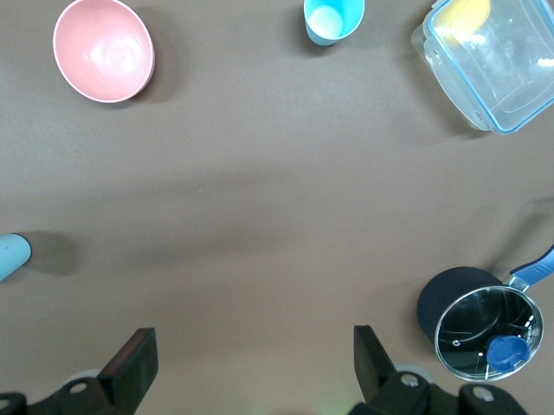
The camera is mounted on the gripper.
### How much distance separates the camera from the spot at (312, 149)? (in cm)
54.2cm

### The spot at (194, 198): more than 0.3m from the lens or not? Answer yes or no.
yes

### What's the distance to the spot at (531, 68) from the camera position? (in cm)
47.4cm

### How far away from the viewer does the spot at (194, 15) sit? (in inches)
19.5in

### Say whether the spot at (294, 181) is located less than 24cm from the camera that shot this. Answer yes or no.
no

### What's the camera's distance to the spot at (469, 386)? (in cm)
9.9cm

